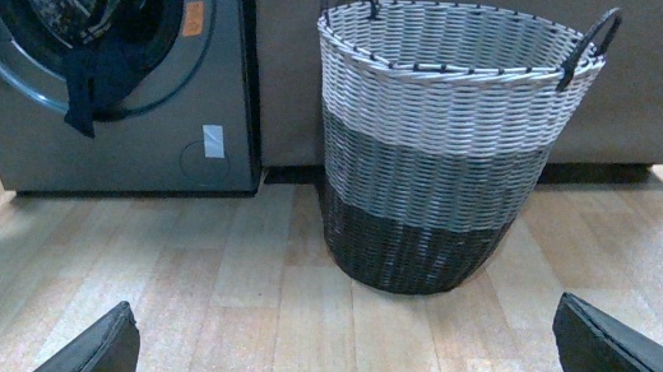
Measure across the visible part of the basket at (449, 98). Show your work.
True size: about 52.7 cm
Edge pixels: (420, 293), (471, 5)
Size in the image = sqrt((471 - 420)^2 + (293 - 5)^2) = 292 px
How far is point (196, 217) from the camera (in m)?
1.104
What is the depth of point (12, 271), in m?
0.978
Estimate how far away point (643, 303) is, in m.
0.869
